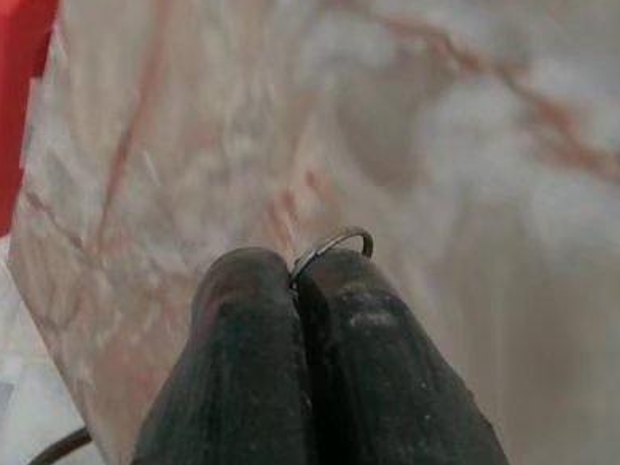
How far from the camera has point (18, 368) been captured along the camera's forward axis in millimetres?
901

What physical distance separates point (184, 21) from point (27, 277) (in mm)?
421

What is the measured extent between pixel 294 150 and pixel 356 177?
4.5cm

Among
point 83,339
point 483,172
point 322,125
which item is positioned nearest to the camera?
point 483,172

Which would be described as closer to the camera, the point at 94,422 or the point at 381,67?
the point at 381,67

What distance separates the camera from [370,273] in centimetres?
8.6

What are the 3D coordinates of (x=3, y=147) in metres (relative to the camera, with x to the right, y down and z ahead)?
(-0.444, -0.124, 0.901)

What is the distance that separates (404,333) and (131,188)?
446 millimetres

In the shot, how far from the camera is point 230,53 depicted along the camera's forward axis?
0.373 meters

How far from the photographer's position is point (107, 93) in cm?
48.4

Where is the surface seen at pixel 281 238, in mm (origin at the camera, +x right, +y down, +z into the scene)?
(-18, 3, 378)

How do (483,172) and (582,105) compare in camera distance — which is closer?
(582,105)

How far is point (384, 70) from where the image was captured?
0.986 feet

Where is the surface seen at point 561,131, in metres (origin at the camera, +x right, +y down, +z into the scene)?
(0.096, -0.039, 0.250)

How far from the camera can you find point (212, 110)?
0.397 metres

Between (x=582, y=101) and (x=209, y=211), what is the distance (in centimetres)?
24.9

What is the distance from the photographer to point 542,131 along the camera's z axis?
10.06 inches

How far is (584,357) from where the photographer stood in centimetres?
26.4

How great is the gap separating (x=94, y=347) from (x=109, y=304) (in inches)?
2.74

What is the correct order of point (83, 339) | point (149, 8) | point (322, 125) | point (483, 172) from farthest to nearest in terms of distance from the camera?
point (83, 339)
point (149, 8)
point (322, 125)
point (483, 172)

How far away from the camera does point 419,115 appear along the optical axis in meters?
0.292

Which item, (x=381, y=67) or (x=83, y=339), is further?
(x=83, y=339)

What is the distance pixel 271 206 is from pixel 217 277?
29.7cm
